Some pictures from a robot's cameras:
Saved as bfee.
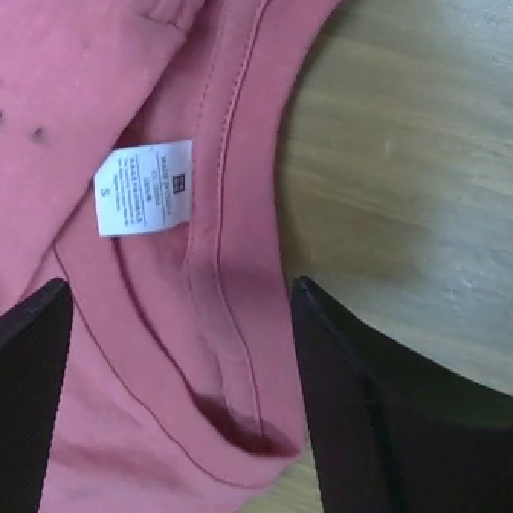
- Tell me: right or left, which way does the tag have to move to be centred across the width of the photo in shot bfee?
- Right.
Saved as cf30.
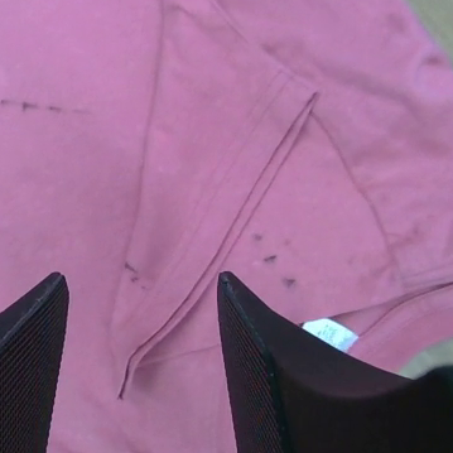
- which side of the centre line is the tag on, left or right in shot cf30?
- Right.
